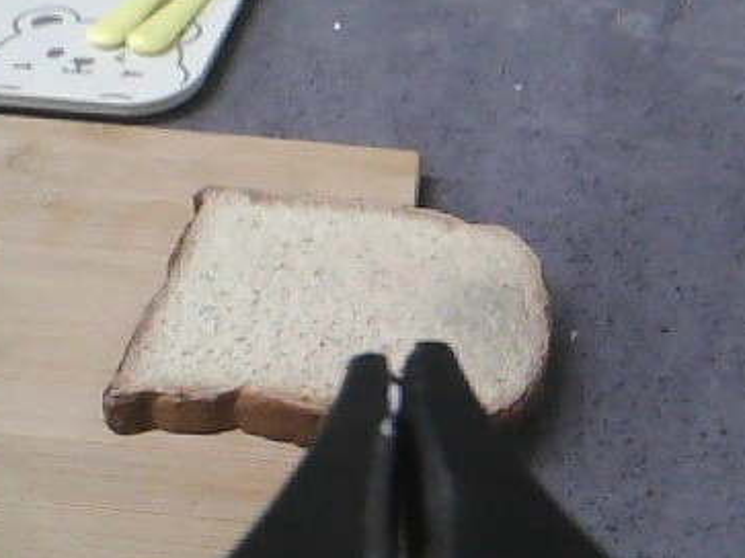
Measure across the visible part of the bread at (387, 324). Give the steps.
Actual size ≈ 13.6 cm
Edge pixels: (146, 308), (547, 335)
Size in the image = √((547 − 146)² + (335 − 308)²) = 402 px
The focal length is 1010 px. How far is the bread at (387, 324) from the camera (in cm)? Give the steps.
Depth = focal length × actual size / size in the image = 1010 × 13.6 / 402 = 34.2 cm
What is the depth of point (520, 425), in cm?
34.9
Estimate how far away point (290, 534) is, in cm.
7.6
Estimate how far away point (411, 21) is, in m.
0.591
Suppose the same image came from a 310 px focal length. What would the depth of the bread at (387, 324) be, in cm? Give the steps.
Depth = focal length × actual size / size in the image = 310 × 13.6 / 402 = 10.5 cm
